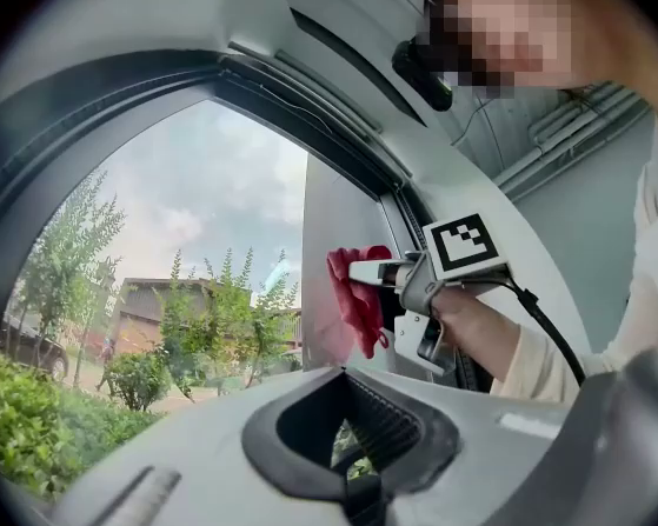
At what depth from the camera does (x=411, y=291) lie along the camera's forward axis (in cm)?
16.4

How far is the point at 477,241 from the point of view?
13.1 cm

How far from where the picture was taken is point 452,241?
0.145 metres

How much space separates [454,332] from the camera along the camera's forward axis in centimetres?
14.6

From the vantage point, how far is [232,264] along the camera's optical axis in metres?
2.121

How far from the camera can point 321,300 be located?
961 millimetres

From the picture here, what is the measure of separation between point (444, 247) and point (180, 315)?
2460 millimetres

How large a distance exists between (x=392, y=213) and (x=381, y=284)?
0.460 meters

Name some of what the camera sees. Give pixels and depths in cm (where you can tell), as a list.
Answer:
- glass (174,270)
- cloth (358,297): 24.0 cm

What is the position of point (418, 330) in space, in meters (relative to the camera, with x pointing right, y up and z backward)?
(0.091, -0.068, -0.160)

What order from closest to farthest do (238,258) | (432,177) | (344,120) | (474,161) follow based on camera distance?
(344,120) < (432,177) < (474,161) < (238,258)

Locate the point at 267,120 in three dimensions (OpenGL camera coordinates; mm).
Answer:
(-178, 409, -429)

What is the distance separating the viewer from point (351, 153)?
49.8 centimetres

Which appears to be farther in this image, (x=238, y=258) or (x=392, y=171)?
(x=238, y=258)

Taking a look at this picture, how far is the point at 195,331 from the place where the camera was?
1715 mm

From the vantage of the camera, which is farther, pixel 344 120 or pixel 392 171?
pixel 392 171

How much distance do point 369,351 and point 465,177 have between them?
61.5cm

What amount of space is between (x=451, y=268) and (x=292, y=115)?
0.522 meters
